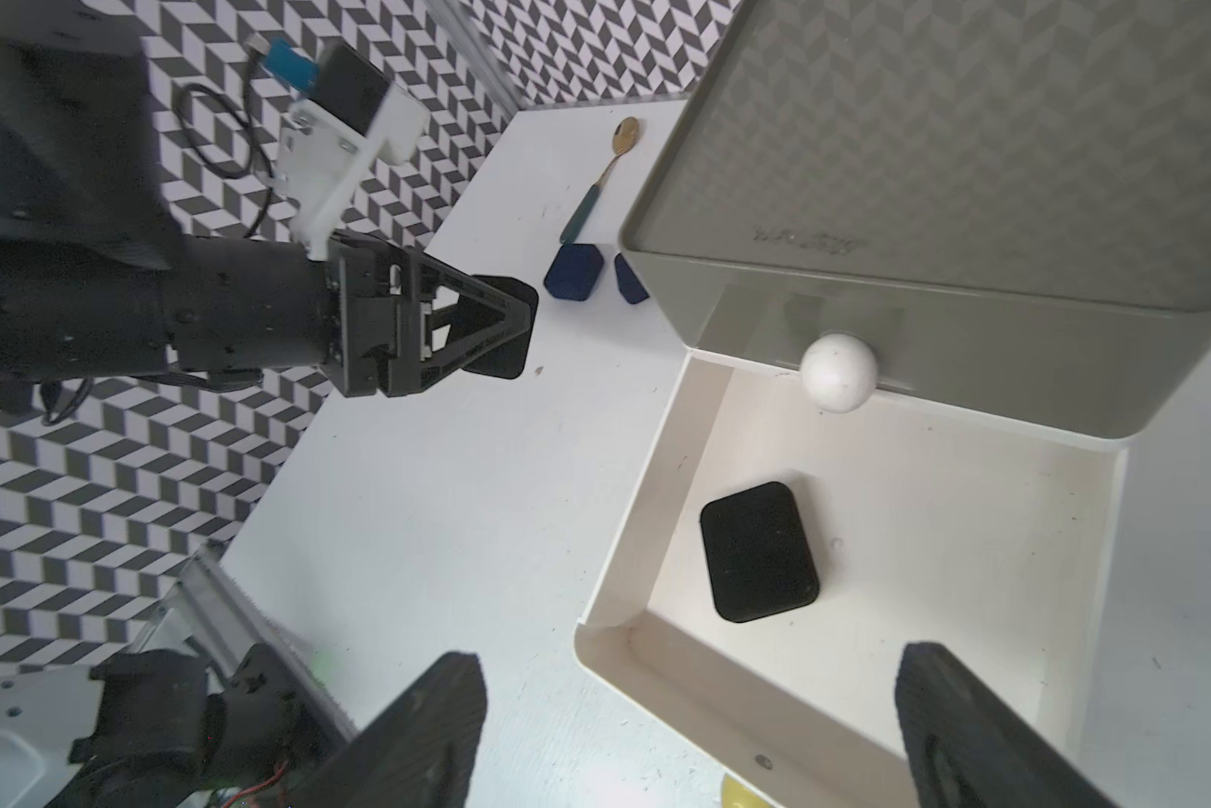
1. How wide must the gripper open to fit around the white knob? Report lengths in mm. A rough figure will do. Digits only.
27
